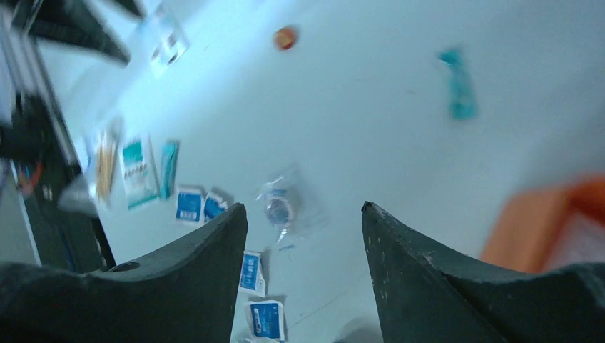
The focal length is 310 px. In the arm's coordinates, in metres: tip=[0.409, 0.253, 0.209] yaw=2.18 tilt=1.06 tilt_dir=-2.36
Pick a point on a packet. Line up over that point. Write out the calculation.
Packet: at (252, 286)
Where the gripper would land: (358, 213)
Gap right in the picture ~ -0.128 m
Gap up in the picture ~ -0.085 m
Picture right, in the arm's axes = (cos(yaw), sin(yaw)) = (cos(2.18), sin(2.18)) = (-0.572, 0.820)
Picture up, in the arm's axes = (-sin(yaw), cos(yaw)) = (-0.820, -0.572)
Move = gap right * picture right + gap up * picture up = -0.128 * (-0.572, 0.820) + (-0.085) * (-0.820, -0.572) = (0.143, -0.056) m
New position = tip + move = (0.409, 0.253) + (0.143, -0.056) = (0.552, 0.197) m
Distance to move = sqrt(0.143**2 + (-0.056)**2) = 0.154 m
Already lined up (within 0.02 m)? 0.154 >= 0.02, so no
